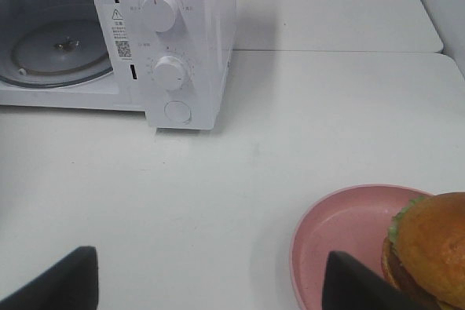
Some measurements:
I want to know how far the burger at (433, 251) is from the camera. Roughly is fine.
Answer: Roughly 12in from the viewpoint.
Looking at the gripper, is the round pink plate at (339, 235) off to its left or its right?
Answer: Confirmed: right.
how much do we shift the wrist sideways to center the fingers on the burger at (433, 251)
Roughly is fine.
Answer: 7in right, approximately.
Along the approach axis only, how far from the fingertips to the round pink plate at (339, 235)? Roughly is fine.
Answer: Around 10in to go.
